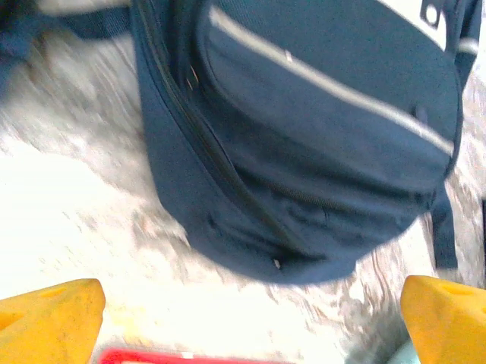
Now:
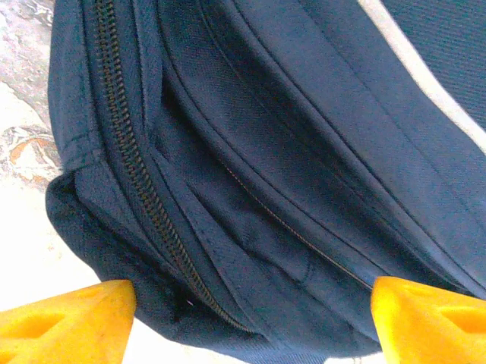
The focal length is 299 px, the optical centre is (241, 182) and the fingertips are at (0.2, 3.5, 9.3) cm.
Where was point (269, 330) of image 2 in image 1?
[324, 251]
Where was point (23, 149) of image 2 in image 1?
[145, 220]
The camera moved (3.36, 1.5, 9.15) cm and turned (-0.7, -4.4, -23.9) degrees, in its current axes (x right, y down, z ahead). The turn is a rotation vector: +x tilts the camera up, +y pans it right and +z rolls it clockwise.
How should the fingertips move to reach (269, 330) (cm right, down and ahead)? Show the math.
Match in image 1: (324, 251)
Lens distortion: small
Without the rotation = (324, 251) rotated by (0.7, 4.4, 23.9) degrees = (313, 282)
Parallax in y = 282 − 330 = -48 px
Pixels from centre = 282 − 182 = 100 px
Depth = (focal length × move down − pixels from centre × move ahead) ÷ parallax = (299 × 1.5 − 100 × 9.15) ÷ (-48) = (448.5 − 915) ÷ (-48) = -466.5 ÷ (-48) = 9.7 cm
Right of the camera = (x − centre x) × depth ÷ focal length = (269 − 241) × 9.7 ÷ 299 = 0.9 cm
Down from the camera = (y − centre y) × depth ÷ focal length = (330 − 182) × 9.7 ÷ 299 = 4.8 cm
From the fingertips = (right, down, depth) − fingertips = (0.9, 4.8, 9.7) − (0.2, 3.5, 9.3) = (0.7, 1.3, 0.4) cm
Between the fingers? maybe
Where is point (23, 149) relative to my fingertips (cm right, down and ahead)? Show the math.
Match in image 1: (145, 220)
Lens distortion: small
Without the rotation = (145, 220) rotated by (0.7, 4.4, 23.9) degrees = (163, 179)
Parallax in x = 163 − 23 = 140 px
Pixels from centre = 163 − 241 = -78 px
Depth = (focal length × move right − pixels from centre × move ahead) ÷ parallax = (299 × 3.36 − (-78) × 9.15) ÷ 140 = (1004.64 − (-713.7)) ÷ 140 = 1718.34 ÷ 140 = 12.3 cm
Right of the camera = (x − centre x) × depth ÷ focal length = (23 − 241) × 12.3 ÷ 299 = -9.0 cm
Down from the camera = (y − centre y) × depth ÷ focal length = (149 − 182) × 12.3 ÷ 299 = -1.4 cm
From the fingertips = (right, down, depth) − fingertips = (-9.0, -1.4, 12.3) − (0.2, 3.5, 9.3) = (-9.2, -4.9, 3.0) cm
Between the fingers? no
